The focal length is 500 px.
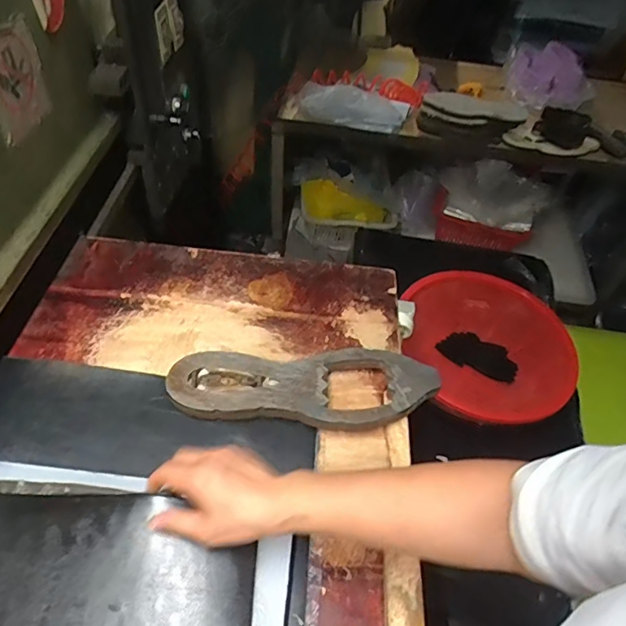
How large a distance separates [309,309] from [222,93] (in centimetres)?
92.6

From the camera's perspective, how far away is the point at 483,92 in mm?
1392

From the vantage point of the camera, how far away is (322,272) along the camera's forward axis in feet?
2.435

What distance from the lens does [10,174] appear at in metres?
0.582

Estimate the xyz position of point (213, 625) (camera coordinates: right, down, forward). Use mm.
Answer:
(-83, 261, 417)

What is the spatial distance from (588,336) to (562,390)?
40.6 cm

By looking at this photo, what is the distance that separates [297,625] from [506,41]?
2274 millimetres

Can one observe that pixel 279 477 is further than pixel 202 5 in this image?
No

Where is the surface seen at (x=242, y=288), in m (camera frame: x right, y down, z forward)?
(-0.100, -0.035, 0.708)

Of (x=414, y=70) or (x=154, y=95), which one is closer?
(x=154, y=95)

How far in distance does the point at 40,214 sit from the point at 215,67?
0.811 meters

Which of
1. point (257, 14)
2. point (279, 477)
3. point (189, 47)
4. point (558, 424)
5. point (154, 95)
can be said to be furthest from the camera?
point (257, 14)

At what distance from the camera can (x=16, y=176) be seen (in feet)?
1.945

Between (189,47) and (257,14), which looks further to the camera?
(257,14)

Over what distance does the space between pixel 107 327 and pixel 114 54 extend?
422 millimetres

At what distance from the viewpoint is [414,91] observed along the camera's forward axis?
4.364 feet

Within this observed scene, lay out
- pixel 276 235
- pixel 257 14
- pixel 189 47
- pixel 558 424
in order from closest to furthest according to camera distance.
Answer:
pixel 558 424 → pixel 189 47 → pixel 257 14 → pixel 276 235

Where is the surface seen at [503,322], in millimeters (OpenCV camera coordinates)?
(451, 22, 1184)

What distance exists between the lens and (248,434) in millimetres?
559

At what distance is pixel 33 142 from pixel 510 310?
994 mm

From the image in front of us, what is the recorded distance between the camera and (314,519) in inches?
16.06

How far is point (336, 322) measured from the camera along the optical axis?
684 mm

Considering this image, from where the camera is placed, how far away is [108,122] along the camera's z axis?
0.775 m
